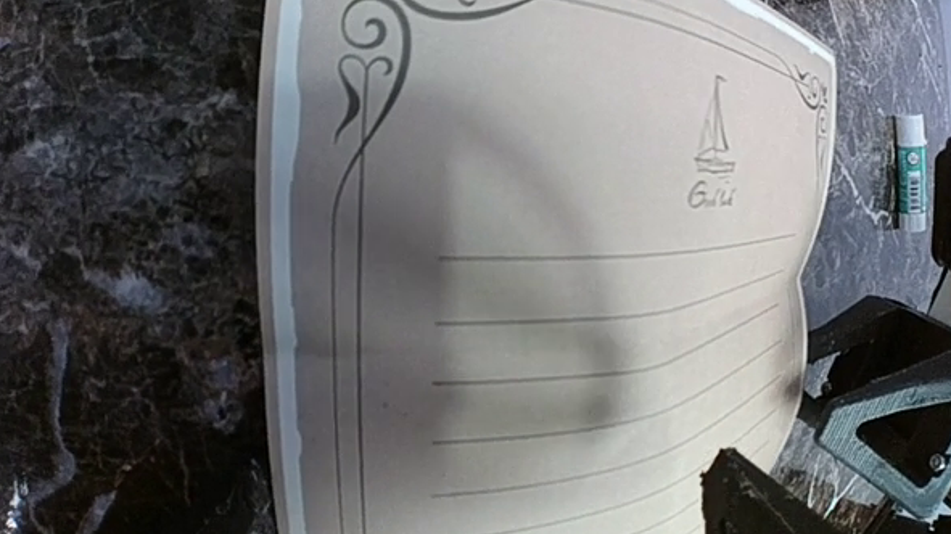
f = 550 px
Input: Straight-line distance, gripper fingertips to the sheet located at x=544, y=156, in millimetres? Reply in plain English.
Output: The fingertips are 66 mm from the sheet located at x=544, y=156.
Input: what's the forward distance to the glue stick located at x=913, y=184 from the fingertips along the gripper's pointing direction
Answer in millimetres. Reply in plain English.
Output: 240 mm more.
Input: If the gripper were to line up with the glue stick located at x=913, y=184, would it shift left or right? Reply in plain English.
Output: From what I can see, right.
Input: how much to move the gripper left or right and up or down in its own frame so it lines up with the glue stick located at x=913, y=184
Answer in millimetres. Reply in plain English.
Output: The in-plane displacement from the gripper axis to the glue stick located at x=913, y=184 amounts to 320 mm to the right and 35 mm down.
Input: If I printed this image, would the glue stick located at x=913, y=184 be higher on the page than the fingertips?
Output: Yes.
